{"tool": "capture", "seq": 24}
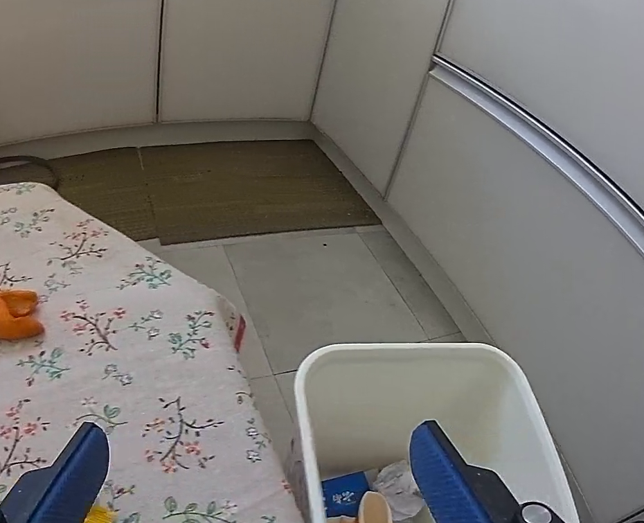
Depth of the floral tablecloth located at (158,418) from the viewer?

255mm, roughly.

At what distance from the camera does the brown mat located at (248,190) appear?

It's about 953mm away.

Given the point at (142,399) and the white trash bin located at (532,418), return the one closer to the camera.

I'd say the point at (142,399).

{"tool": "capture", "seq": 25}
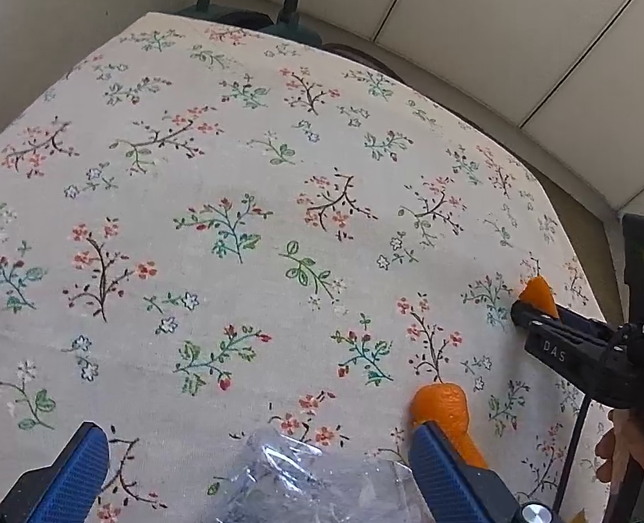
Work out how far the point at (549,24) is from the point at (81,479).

About 1008mm.

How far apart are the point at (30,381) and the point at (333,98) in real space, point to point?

Roughly 303mm in a straight line.

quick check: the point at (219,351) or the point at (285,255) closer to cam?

The point at (219,351) sits closer.

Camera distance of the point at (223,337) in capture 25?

I'd estimate 217mm.

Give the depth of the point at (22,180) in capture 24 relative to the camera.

The camera is 807mm from the point at (22,180) in capture 24.

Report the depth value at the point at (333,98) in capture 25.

It's about 343mm away.

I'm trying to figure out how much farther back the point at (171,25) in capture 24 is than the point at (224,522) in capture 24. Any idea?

The point at (171,25) in capture 24 is 581mm farther back.

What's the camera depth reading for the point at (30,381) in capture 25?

It's 163mm away.

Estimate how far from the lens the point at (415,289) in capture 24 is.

I'd estimate 837mm.

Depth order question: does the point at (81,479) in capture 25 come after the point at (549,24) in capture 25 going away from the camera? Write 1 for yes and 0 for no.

0

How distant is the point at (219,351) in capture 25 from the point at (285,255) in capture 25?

Best guess: 73mm.

